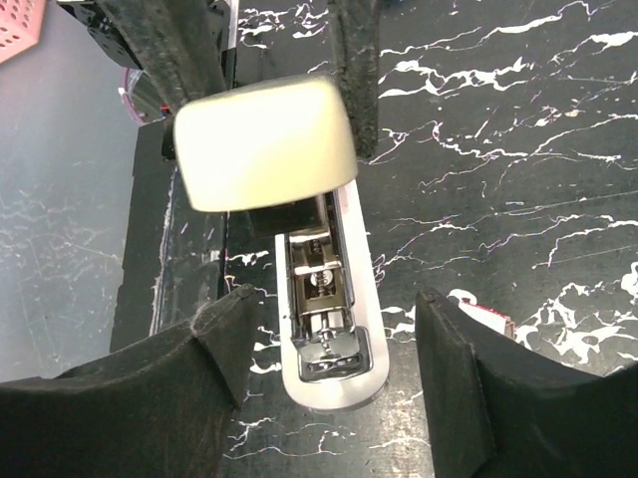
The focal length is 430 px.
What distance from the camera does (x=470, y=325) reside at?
101 mm

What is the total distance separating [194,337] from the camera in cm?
9.8

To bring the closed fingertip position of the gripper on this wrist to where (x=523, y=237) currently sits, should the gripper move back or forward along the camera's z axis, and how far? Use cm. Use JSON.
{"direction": "forward", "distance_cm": 14.7}

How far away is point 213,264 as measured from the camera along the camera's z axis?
0.411 meters

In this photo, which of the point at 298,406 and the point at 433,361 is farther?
the point at 298,406

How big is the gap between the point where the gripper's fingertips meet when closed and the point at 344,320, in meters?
0.029

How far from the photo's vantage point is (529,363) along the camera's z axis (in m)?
0.074

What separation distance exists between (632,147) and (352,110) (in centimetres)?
28.5

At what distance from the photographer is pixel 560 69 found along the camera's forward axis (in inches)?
12.63

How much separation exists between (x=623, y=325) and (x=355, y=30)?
0.269 meters

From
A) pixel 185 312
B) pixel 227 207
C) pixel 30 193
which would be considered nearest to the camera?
pixel 227 207

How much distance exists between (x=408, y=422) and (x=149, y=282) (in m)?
0.281

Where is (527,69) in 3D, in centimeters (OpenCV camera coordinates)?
(16.7, -13.6, 33.2)

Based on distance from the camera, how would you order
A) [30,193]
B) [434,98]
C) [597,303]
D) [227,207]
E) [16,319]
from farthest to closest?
[30,193], [16,319], [434,98], [597,303], [227,207]

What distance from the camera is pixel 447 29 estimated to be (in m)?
0.377

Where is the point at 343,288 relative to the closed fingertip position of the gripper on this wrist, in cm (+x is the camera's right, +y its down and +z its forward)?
(0.2, -0.5, -2.9)

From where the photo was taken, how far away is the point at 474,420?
0.072 metres

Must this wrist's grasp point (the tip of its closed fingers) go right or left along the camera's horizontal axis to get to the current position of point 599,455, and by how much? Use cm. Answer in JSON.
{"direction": "right", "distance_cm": 2.3}

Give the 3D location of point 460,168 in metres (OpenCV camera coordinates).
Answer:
(0.111, -0.055, 0.332)

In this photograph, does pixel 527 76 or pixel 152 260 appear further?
pixel 152 260

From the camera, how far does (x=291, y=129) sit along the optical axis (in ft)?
0.211

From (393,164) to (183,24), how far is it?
28.6 cm

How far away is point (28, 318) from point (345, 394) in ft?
1.666

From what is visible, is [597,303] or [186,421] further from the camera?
[597,303]

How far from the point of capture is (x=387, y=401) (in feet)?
0.995

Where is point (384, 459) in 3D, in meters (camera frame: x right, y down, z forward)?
(0.045, 0.152, 0.293)

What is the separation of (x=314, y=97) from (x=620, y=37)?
1.178 feet
